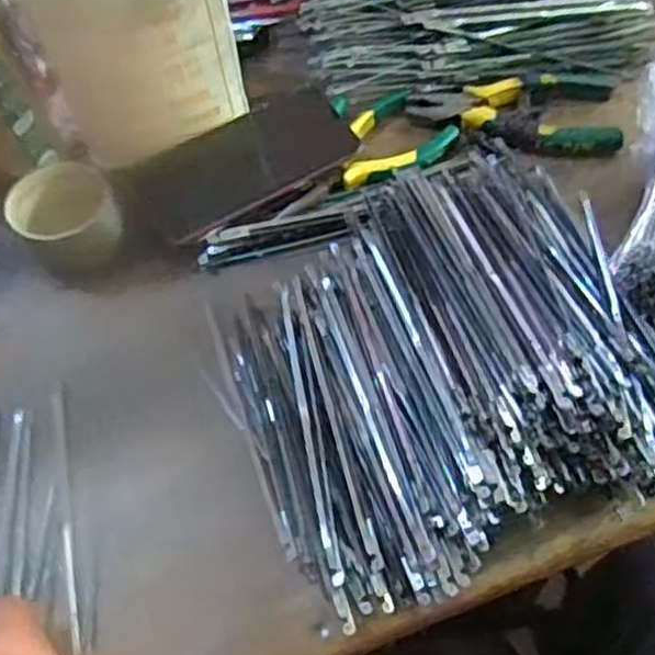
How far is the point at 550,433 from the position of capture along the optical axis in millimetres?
417

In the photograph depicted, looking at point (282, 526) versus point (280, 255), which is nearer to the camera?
point (282, 526)

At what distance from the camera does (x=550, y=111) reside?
1.999ft

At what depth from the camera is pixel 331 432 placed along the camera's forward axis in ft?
1.526

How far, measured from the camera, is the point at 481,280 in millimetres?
462

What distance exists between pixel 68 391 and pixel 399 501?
0.222 m

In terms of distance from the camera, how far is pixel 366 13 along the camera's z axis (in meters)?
0.611

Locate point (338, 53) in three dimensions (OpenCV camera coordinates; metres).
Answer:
(0.011, -0.208, 0.626)

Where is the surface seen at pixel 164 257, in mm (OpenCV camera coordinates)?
(-107, -46, 556)

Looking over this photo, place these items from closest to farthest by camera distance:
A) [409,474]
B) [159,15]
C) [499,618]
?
1. [409,474]
2. [159,15]
3. [499,618]

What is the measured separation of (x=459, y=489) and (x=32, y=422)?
0.264 meters

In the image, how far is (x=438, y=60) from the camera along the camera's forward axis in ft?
1.975

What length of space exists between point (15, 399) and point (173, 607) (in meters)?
0.169

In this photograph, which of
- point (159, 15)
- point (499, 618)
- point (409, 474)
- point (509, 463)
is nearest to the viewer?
point (509, 463)

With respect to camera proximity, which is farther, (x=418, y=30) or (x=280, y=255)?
(x=418, y=30)

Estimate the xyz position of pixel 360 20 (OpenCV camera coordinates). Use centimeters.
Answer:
(2.7, -22.9, 61.6)

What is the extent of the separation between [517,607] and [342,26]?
74.4cm

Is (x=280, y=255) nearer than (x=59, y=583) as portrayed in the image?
No

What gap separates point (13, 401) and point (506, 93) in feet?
1.316

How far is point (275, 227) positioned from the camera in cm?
55.2

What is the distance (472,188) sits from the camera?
1.682 feet

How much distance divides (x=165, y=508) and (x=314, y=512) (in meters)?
0.089

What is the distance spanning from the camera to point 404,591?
428mm
